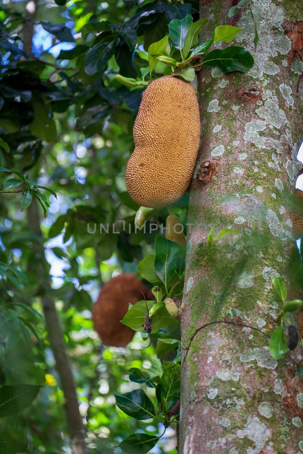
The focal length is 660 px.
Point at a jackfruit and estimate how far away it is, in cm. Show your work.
Pixel: (163, 143)
Opposite edges: (152, 207), (176, 77)
Size in pixels = √((176 − 152)² + (207 − 77)²) = 132 px
Actual size ≈ 34.7 cm
Depth = focal length × actual size / size in pixels = 660 × 34.7 / 132 = 173.5 cm
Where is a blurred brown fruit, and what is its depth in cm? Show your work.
Pixel: (117, 308)
Opposite edges: (105, 342), (130, 273)
Size in pixels = √((130 − 105)² + (342 − 273)²) = 73 px
Actual size ≈ 31.3 cm
Depth = focal length × actual size / size in pixels = 660 × 31.3 / 73 = 283.0 cm
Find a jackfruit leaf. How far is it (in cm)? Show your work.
Pixel: (141, 315)
Opposite edges: (124, 316), (177, 320)
Size in pixels = √((177 − 124)² + (320 − 316)²) = 53 px
Actual size ≈ 14.4 cm
Depth = focal length × actual size / size in pixels = 660 × 14.4 / 53 = 179.3 cm
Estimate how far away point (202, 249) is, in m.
1.570
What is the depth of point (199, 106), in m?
1.796
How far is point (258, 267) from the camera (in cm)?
151.5
